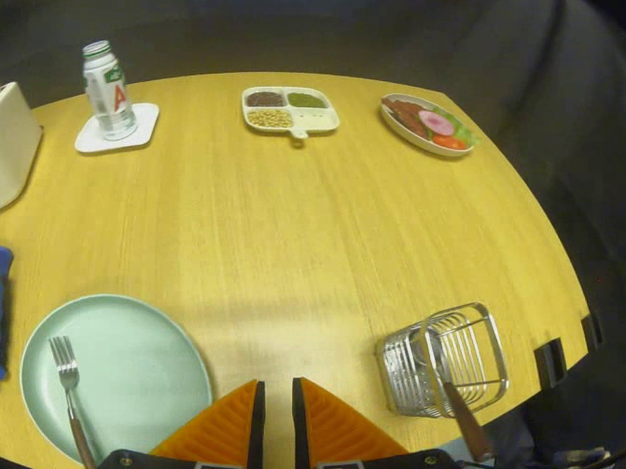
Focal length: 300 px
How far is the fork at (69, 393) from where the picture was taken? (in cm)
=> The depth is 17.3 cm.
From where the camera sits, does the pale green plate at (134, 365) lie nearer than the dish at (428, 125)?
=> yes
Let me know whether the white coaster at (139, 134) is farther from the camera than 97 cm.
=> no
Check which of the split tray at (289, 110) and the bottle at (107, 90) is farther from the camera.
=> Looks like the split tray.
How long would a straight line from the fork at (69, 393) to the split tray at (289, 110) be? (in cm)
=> Close to 55.5 cm.
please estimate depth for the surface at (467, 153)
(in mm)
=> Approximately 545 mm.
